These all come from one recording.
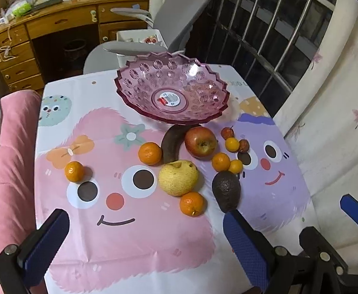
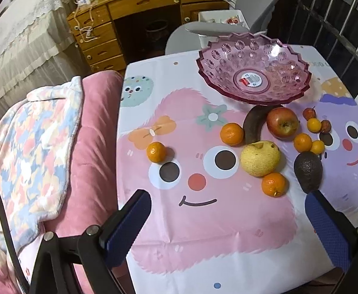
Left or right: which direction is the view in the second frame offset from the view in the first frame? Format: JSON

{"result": "left"}

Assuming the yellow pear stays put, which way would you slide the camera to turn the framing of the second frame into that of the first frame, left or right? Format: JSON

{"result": "right"}

